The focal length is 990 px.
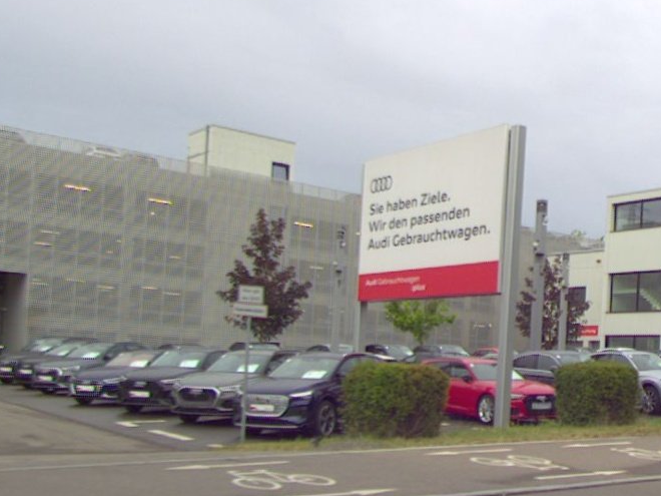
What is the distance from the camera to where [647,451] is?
13235 mm

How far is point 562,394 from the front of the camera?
59.2 feet

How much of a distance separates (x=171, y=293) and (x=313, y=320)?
9581 mm

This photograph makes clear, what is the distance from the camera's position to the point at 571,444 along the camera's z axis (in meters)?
13.8

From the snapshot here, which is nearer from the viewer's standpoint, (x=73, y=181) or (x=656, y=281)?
(x=73, y=181)

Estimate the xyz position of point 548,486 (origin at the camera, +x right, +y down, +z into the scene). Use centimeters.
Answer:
(228, 241, 1012)

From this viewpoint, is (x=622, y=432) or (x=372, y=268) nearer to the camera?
(x=622, y=432)

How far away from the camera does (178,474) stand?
10494mm

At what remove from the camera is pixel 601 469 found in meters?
11.3

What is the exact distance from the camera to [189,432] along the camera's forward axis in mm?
20091

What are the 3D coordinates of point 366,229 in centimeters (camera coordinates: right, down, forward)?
(97, -42, 2570)

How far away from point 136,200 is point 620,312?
1192 inches

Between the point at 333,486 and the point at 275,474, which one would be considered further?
the point at 275,474

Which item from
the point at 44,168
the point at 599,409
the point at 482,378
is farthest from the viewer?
the point at 44,168

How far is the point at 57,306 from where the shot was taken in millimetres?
59312

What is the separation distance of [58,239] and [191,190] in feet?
27.4

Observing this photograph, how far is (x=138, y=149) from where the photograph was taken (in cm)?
6224

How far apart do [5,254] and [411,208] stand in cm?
3925

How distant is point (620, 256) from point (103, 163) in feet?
104

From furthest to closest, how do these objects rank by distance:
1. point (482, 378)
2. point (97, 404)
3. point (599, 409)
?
point (97, 404), point (482, 378), point (599, 409)

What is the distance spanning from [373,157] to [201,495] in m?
17.2

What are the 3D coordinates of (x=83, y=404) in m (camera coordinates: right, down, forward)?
(-6.22, 3.94, 27.08)

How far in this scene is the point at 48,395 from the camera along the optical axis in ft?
100
